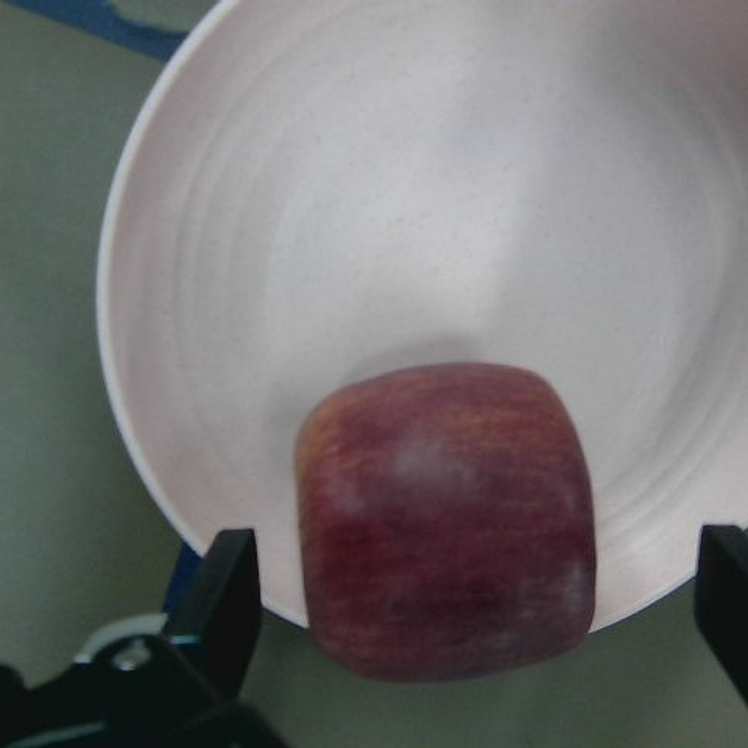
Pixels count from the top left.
[request] If a grasp were aimed at the exact centre of this view, on which side of the gripper would the plate at (591, 194) be, left or right?
[reply] right
[request] If the plate at (591, 194) were shoved to the right across the picture, would it head toward the middle or the edge?
[reply] the edge
